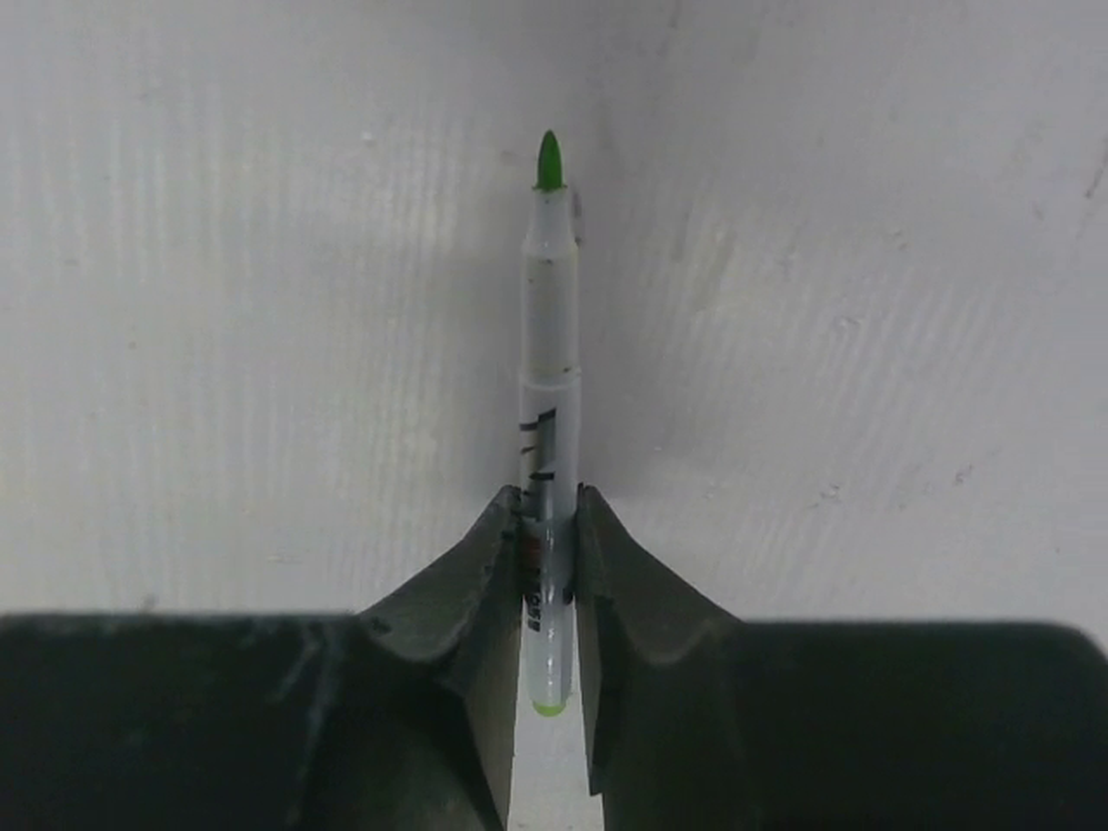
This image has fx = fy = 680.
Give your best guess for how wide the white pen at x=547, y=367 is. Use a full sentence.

The width of the white pen at x=547, y=367 is 1.2 cm.

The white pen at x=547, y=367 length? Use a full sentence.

Along its longest axis, the white pen at x=547, y=367 measures 12.6 cm.

